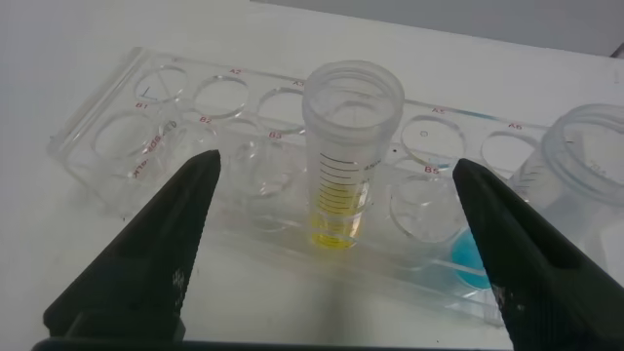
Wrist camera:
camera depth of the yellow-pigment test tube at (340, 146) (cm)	9.7
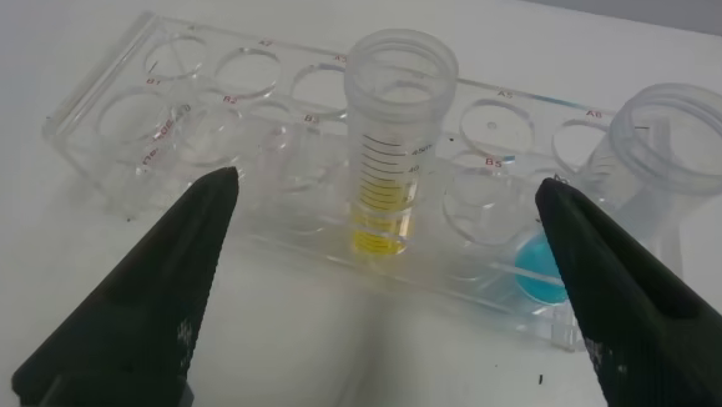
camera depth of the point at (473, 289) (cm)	20.0
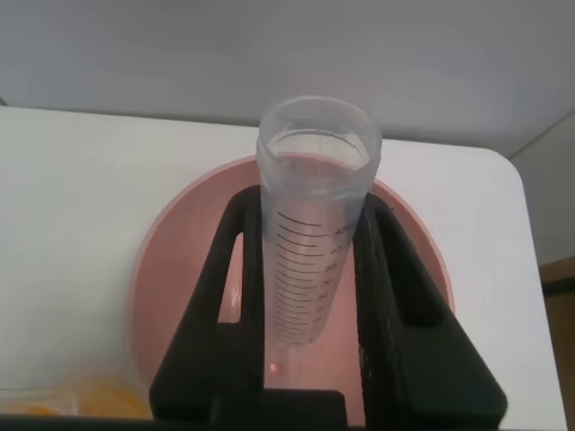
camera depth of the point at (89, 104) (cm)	26.7
